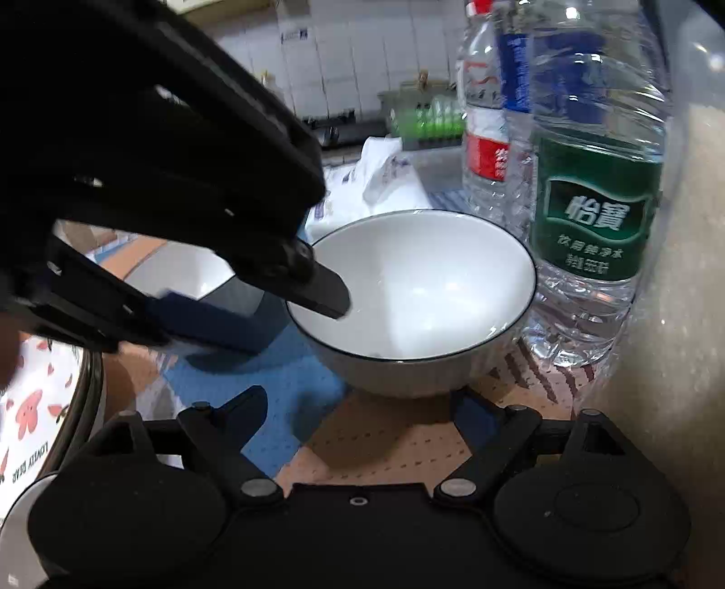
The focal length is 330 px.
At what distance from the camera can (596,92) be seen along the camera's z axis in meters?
0.079

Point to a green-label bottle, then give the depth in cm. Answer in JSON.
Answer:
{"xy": [589, 218], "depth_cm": 10.8}

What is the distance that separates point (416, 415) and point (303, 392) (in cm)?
6.4

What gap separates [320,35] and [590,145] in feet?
5.163

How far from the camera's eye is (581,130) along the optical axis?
9.2 cm

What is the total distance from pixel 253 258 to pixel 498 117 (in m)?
0.204

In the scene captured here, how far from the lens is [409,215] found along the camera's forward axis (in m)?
0.197

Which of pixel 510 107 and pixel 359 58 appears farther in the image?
pixel 359 58

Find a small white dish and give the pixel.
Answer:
[17, 534]

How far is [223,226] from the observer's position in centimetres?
7.0

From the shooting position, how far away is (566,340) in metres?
0.154

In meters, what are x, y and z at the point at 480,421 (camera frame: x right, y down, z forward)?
(0.041, 0.035, 0.104)

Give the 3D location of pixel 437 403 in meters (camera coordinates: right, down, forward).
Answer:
(0.040, 0.044, 0.164)

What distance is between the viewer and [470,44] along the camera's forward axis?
0.652ft

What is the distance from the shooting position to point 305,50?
3.750 ft

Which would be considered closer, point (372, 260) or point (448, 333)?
point (448, 333)

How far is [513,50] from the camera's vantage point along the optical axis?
12.4 cm

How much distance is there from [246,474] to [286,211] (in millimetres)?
58

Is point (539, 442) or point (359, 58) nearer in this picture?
point (539, 442)
